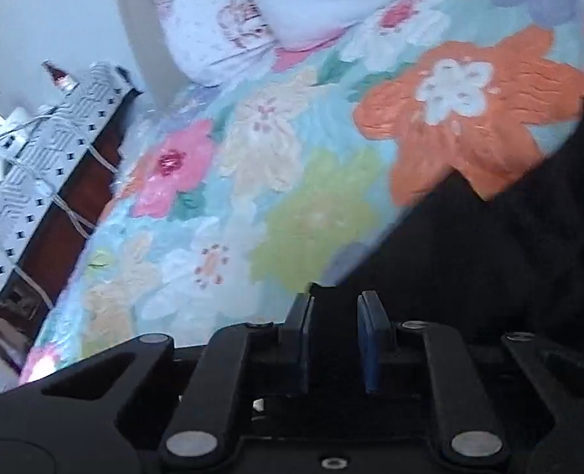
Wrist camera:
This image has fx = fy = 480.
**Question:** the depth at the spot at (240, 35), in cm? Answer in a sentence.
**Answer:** From the lens, the spot at (240, 35) is about 61.2 centimetres away.

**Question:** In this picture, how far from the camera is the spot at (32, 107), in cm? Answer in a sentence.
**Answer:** Relative to the camera, the spot at (32, 107) sits at a depth of 137.2 centimetres.

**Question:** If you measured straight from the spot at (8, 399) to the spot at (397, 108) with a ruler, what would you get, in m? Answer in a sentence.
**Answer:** The segment joining the spot at (8, 399) and the spot at (397, 108) has a length of 0.300 metres.

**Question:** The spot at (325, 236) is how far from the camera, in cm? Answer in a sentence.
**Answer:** The estimated depth of the spot at (325, 236) from the camera is 33.4 centimetres.

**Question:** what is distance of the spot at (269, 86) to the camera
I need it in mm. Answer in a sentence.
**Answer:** From the lens, the spot at (269, 86) is about 509 millimetres away.

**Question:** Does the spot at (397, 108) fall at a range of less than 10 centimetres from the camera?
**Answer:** nope

